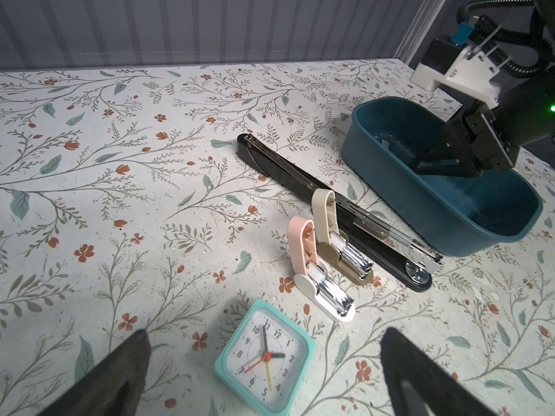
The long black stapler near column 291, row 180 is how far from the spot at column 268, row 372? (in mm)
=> 200 mm
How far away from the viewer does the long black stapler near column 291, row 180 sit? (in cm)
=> 30.6 cm
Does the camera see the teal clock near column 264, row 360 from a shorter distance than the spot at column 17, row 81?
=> yes
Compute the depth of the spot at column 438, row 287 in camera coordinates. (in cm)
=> 28.5 cm
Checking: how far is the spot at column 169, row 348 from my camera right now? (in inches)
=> 7.4 in
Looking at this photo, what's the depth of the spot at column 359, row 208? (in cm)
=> 28.8 cm
